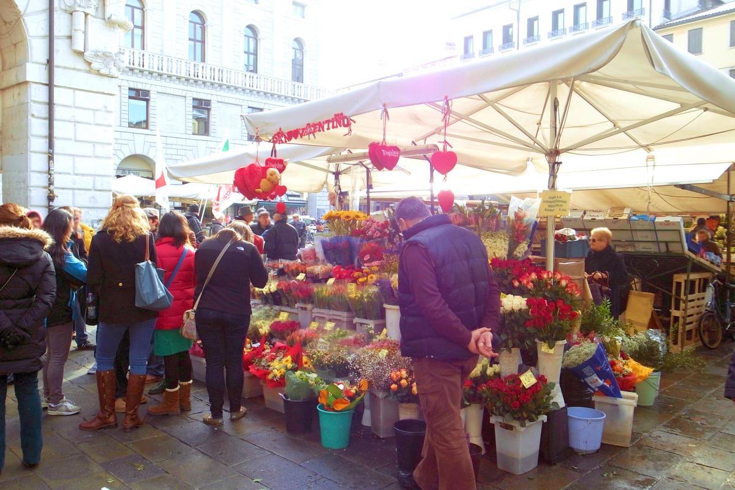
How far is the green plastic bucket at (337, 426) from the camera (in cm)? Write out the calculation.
Endpoints: (319, 404), (346, 448)
Real span ~ 39.7 cm
Span in the image = sqrt((346 - 319)**2 + (448 - 404)**2) = 52 px
Focal length ~ 530 px
Depth = focal length * real span / span in the image = 530 * 39.7 / 52 = 404.6 cm
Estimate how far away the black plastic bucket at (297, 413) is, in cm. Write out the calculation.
Endpoints: (299, 400), (299, 434)
Real span ~ 27.5 cm
Span in the image = 434 - 400 = 34 px
Depth = focal length * real span / span in the image = 530 * 27.5 / 34 = 428.7 cm
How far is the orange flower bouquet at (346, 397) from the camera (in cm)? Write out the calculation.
Endpoints: (318, 396), (366, 392)
Real span ~ 37.7 cm
Span in the image = sqrt((366 - 318)**2 + (396 - 392)**2) = 48 px
Depth = focal length * real span / span in the image = 530 * 37.7 / 48 = 416.3 cm
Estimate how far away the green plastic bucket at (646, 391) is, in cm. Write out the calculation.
Endpoints: (653, 371), (649, 406)
Real span ~ 34.2 cm
Span in the image = sqrt((653 - 649)**2 + (406 - 371)**2) = 35 px
Depth = focal length * real span / span in the image = 530 * 34.2 / 35 = 517.9 cm
